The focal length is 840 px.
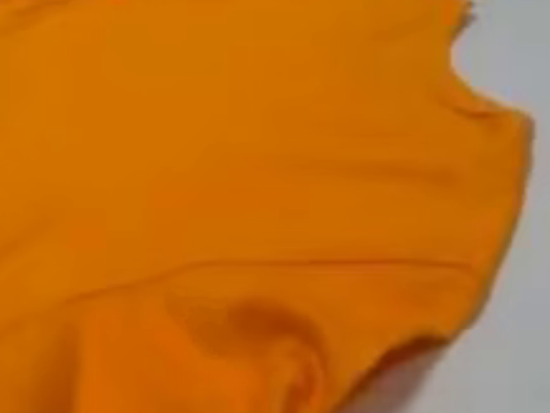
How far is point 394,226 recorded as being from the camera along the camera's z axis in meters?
0.311

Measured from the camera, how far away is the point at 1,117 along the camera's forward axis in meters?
0.436

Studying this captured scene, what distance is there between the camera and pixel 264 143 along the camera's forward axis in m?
0.378

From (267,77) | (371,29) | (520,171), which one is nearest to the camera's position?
(520,171)

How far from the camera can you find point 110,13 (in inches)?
21.68

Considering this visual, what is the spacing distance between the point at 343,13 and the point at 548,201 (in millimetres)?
218

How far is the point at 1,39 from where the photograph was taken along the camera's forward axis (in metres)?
0.537

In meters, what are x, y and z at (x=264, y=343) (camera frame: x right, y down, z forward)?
(-0.003, 0.042, 0.254)

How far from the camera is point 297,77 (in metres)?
0.437

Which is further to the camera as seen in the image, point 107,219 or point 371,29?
point 371,29

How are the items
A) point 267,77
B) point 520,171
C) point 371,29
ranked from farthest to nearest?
point 371,29 > point 267,77 > point 520,171

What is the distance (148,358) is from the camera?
0.254m

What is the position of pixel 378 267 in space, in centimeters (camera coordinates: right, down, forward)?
(3.5, 2.1, 28.7)

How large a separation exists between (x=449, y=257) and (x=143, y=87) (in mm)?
219

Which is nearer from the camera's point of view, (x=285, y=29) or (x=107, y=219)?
(x=107, y=219)

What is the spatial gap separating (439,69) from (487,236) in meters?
0.144

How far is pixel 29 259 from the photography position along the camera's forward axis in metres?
0.318

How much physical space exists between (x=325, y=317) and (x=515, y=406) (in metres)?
0.060

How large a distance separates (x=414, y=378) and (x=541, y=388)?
3.6cm

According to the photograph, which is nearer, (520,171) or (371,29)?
(520,171)

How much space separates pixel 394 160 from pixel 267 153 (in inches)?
2.20

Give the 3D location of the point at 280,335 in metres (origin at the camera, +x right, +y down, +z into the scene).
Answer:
(0.001, 0.040, 0.254)

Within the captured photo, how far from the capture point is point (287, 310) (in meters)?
0.256
